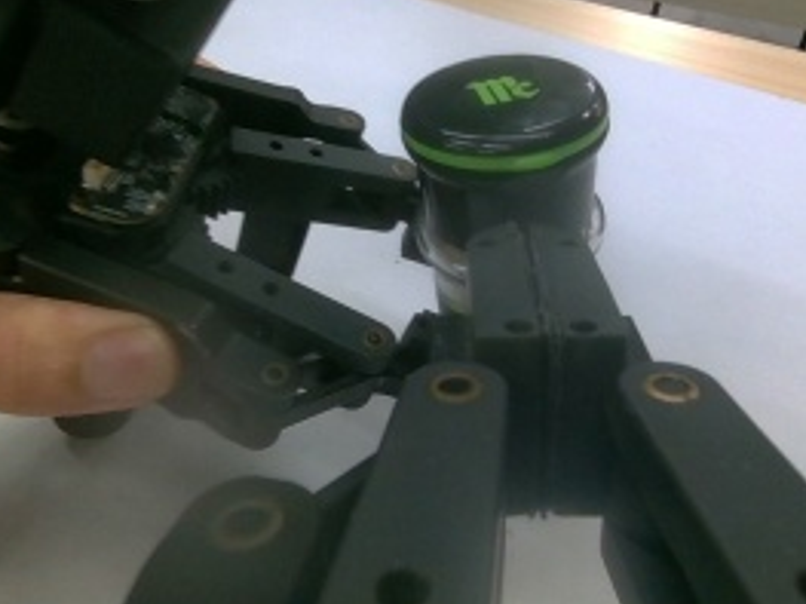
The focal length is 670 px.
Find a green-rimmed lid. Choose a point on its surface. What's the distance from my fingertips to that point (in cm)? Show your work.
Where the fingertips would meet: pixel (514, 277), depth ≈ 11.2 cm
Green-rimmed lid: pixel (504, 111), depth ≈ 12.4 cm
Ahead = object depth - fingertip depth = 12.4 - 11.2 = 1.2 cm
Right of the fingertips ≈ -0.1 cm
Down from the fingertips ≈ -3.0 cm
Distance = √(ahead² + right² + down²) = √(1.2² + (-0.1)² + (-3.0)²) = 3.2 cm
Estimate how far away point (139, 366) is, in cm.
11.4
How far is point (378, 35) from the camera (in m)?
0.414
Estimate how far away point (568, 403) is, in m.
0.079
